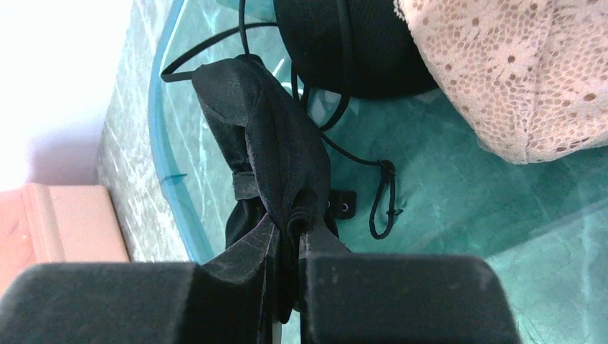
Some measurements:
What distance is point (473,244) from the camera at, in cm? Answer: 17.0
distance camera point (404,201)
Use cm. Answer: 19.4
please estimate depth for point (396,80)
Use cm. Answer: 16.2
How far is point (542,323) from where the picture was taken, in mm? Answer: 151
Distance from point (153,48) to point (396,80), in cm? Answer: 37.3
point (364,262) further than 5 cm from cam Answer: no
